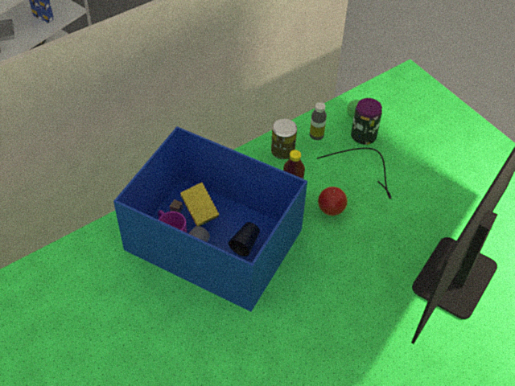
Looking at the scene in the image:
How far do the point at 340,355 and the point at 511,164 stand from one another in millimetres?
626

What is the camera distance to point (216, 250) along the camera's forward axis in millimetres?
1760

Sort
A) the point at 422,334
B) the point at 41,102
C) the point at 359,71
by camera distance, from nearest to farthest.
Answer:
the point at 422,334
the point at 41,102
the point at 359,71

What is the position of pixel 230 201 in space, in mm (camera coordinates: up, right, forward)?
(-25, -78, 2123)

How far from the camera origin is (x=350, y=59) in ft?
12.103

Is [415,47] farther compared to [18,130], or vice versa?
[415,47]

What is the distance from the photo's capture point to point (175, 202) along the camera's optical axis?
2081 mm

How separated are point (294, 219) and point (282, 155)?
338mm

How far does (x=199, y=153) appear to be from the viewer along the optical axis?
80.19 inches

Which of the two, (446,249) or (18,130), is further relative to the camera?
(18,130)

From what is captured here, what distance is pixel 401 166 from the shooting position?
2.226 m

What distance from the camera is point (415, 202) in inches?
84.25

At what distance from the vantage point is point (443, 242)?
204.0cm

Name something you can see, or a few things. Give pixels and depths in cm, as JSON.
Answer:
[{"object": "can", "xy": [283, 138], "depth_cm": 215.4}]

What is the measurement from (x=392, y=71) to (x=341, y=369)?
112.5cm

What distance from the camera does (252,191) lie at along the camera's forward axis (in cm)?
204.3

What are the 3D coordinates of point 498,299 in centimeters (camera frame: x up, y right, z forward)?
(-28.4, 64.1, 194.1)

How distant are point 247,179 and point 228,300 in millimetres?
337
